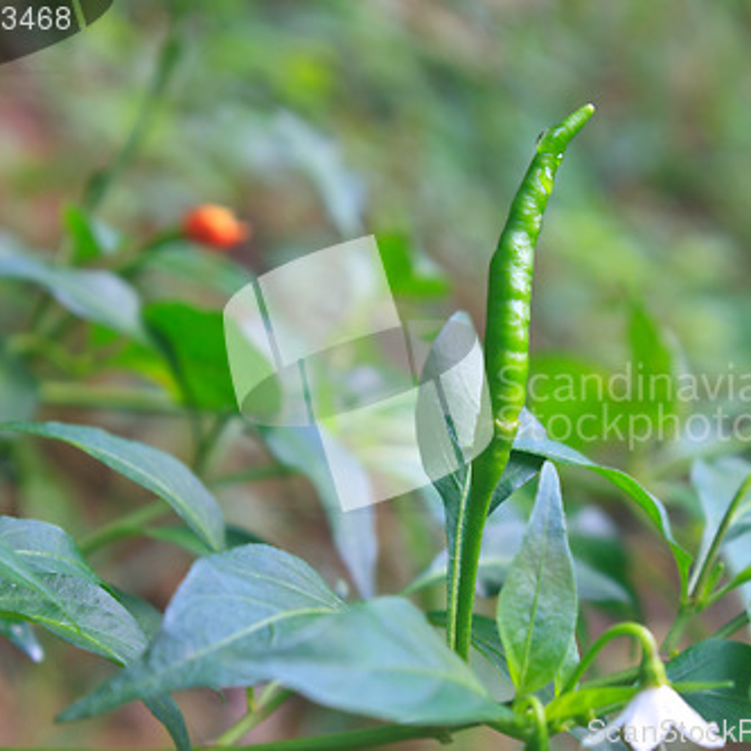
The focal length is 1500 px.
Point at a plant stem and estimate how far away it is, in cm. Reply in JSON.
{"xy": [716, 549], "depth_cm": 27.0}
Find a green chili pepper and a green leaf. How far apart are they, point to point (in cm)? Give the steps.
Green chili pepper: pixel (504, 361), depth ≈ 22.7 cm
Green leaf: pixel (301, 646), depth ≈ 19.5 cm
Offset in the image plane ≈ 4.6 cm
Depth offset = 22.7 − 19.5 = 3.2 cm
Total distance = √(offset in the image plane² + depth offset²) = √(4.6² + 3.2²) = 5.6 cm
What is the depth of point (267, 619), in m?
0.217
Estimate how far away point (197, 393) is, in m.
0.377
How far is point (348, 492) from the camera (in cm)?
31.7
